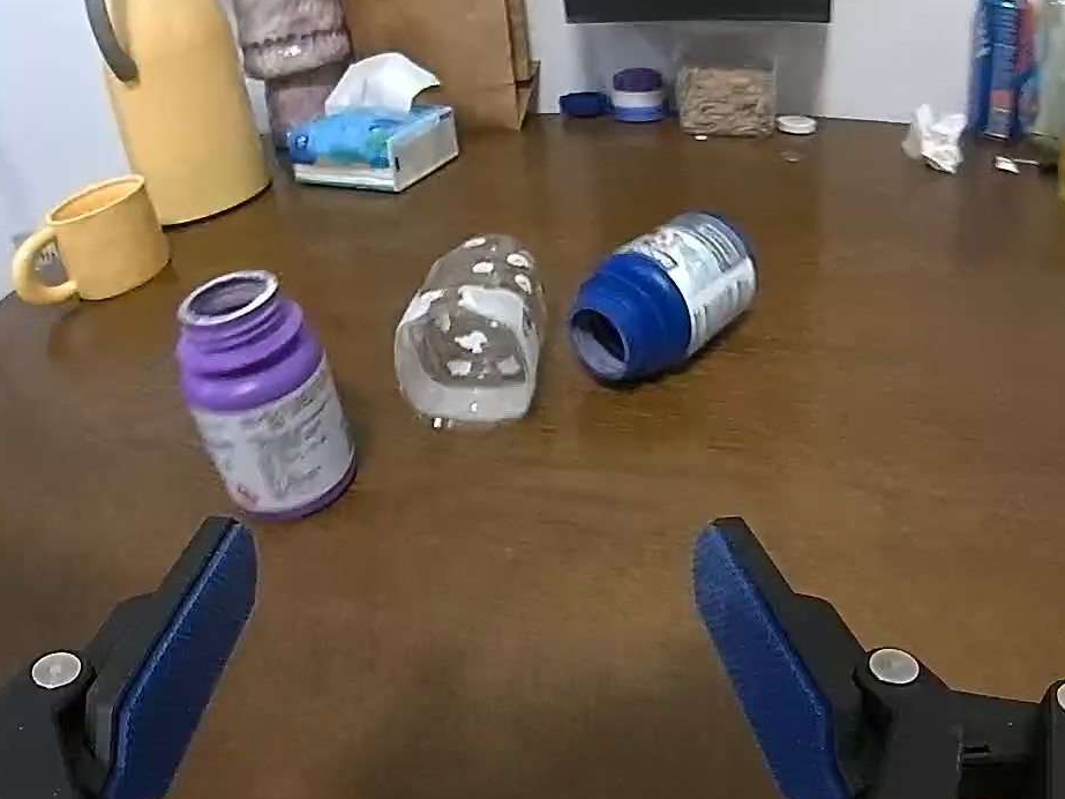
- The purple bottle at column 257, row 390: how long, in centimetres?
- Around 10.8 centimetres, longest side.
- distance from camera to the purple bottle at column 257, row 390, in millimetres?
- I'd estimate 266 millimetres.
